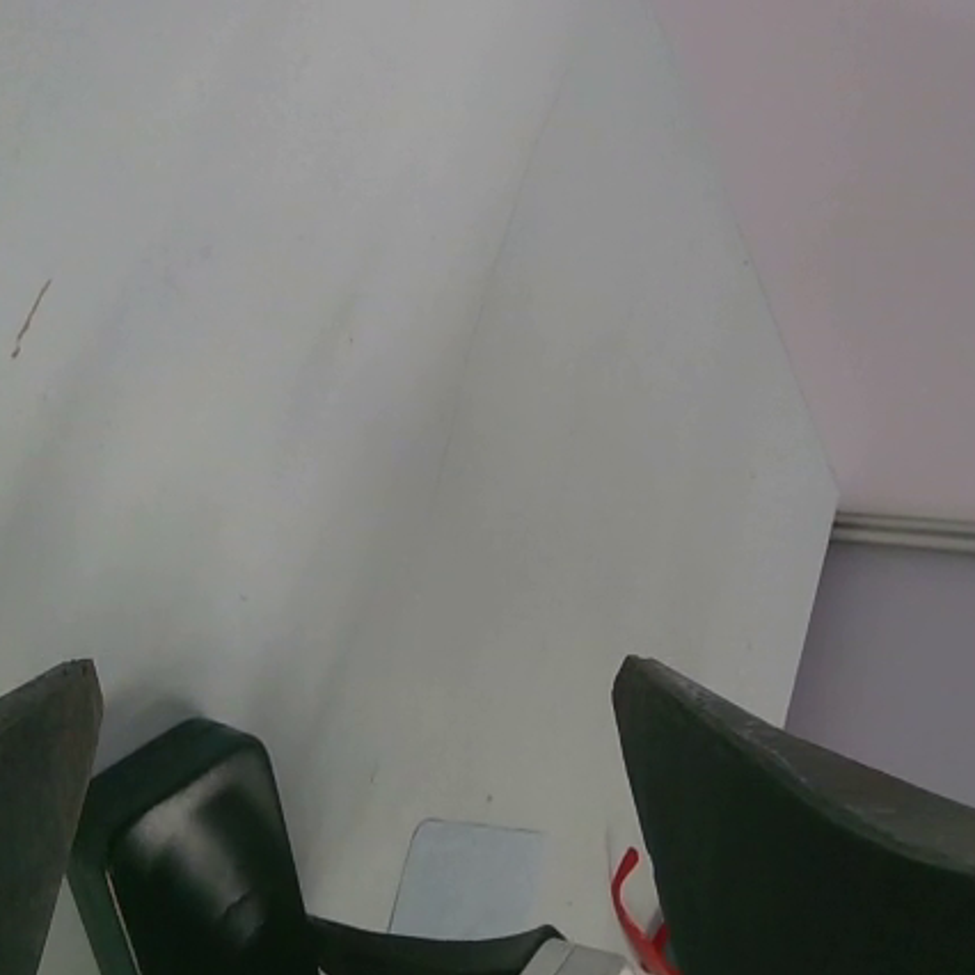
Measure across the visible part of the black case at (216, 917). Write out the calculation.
Actual size ≈ 7.5 cm
Edges: (93, 948), (300, 896)
Size in the image = √((300 − 93)² + (948 − 896)²) = 213 px
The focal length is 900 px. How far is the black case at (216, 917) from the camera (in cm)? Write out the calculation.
Distance = focal length × actual size / size in the image = 900 × 7.5 / 213 = 31.7 cm
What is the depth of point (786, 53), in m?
0.51
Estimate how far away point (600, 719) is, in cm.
56.7
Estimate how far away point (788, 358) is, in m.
0.77
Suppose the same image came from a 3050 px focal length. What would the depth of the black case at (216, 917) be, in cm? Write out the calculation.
Distance = focal length × actual size / size in the image = 3050 × 7.5 / 213 = 107.4 cm
